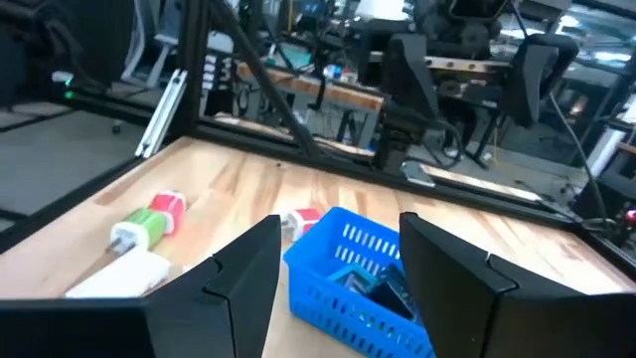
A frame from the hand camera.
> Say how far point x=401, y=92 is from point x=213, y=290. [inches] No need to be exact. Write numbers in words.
eleven inches
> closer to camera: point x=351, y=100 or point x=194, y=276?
point x=194, y=276
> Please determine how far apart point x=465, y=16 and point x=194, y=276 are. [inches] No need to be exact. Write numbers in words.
thirteen inches
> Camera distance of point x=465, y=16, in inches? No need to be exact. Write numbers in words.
eleven inches
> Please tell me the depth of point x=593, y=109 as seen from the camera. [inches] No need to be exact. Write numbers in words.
one hundred fifty-seven inches
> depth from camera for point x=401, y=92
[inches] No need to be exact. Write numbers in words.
eleven inches
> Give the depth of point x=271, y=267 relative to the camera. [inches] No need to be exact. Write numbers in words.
four inches
